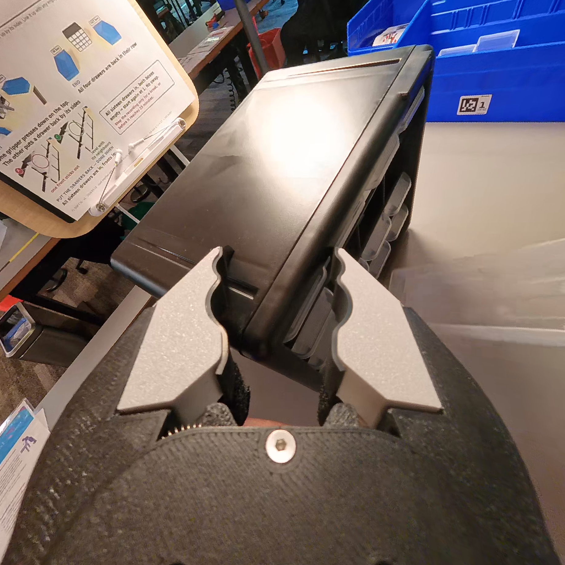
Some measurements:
| viewer distance to the sheet at pixel x=66, y=81 (millimeters) | 313 |
| measured distance the spot at pixel x=218, y=177 to the table at pixel x=496, y=176 (millimeters) | 395 |
| the spot at pixel x=218, y=177 range from camera (millimeters) | 193 |
| camera-to-table at pixel x=496, y=176 distance (millimeters) | 353 |
| depth to the black cabinet at pixel x=272, y=176 (millimeters) | 171 |
| more distant of the spot at pixel x=535, y=192 / the spot at pixel x=348, y=137 | spot at pixel x=535, y=192 |
| the sheet at pixel x=66, y=81 to the black cabinet at pixel x=272, y=176 dist (millimeters) | 359 |
